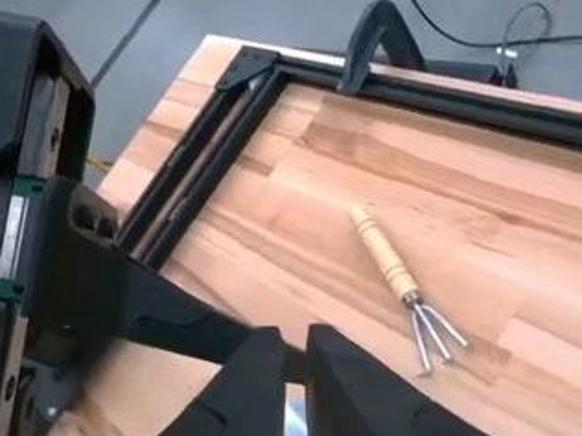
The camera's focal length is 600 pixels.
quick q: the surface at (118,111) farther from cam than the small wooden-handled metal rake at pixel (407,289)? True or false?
true

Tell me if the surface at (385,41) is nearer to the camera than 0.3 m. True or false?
false

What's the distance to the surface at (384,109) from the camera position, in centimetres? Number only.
56.6

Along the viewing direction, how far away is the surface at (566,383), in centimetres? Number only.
38.0

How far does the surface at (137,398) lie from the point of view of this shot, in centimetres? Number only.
53.8

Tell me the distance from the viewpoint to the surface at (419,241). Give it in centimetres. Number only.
47.9

